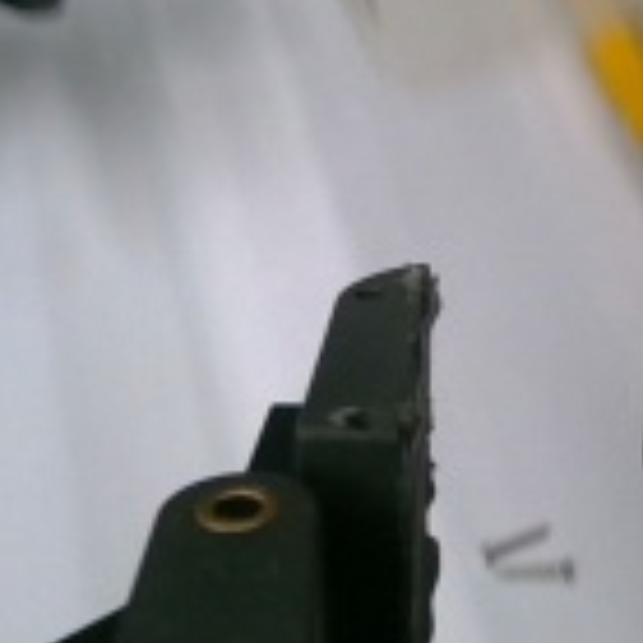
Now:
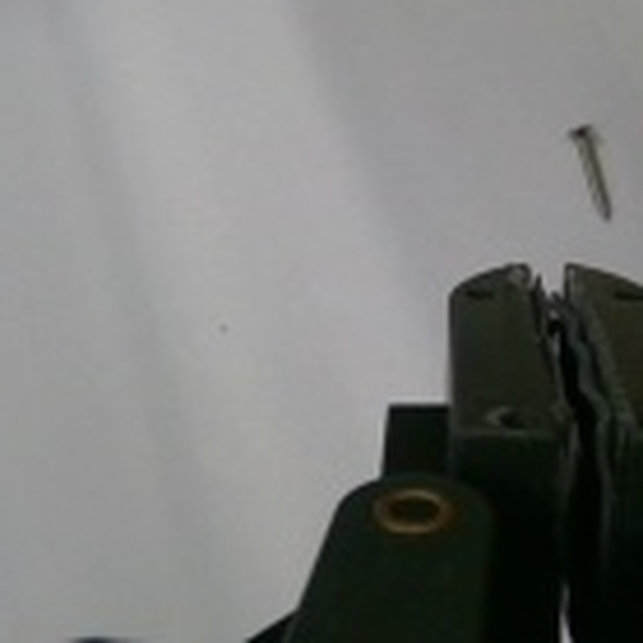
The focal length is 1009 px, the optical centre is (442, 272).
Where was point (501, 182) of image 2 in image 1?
[501, 438]
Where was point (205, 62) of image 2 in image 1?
[287, 319]
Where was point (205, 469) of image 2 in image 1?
hidden
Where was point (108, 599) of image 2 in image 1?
out of view
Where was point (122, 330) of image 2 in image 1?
hidden
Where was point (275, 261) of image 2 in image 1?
hidden
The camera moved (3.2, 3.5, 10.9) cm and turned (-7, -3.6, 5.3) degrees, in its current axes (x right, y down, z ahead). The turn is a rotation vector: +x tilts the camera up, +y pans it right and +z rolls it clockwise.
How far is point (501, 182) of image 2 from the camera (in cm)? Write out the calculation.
In image 1: (501, 438)
Lens distortion: small
With the camera's turn undone = (501, 438) rotated by (7, 3.6, -5.3) degrees = (573, 305)
Shift in y = 305 - 182 = 123 px
Pixels from centre = 305 - 272 = 33 px
Depth = (focal length × move down - pixels from centre × move ahead) / shift = (1009 × 3.5 - 33 × 10.9) / 123 = (3531.5 - 359.7) / 123 = 3171.8 / 123 = 25.8 cm
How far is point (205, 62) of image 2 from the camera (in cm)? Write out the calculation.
In image 1: (287, 319)
Lens distortion: small
With the camera's turn undone = (287, 319) rotated by (7, 3.6, -5.3) degrees = (350, 207)
Shift in x = 350 - 205 = 145 px
Pixels from centre = 350 - 442 = -92 px
Depth = (focal length × move right - pixels from centre × move ahead) / shift = (1009 × 3.2 - (-92) × 10.9) / 145 = (3228.8 - (-1002.8)) / 145 = 4231.6 / 145 = 29.2 cm
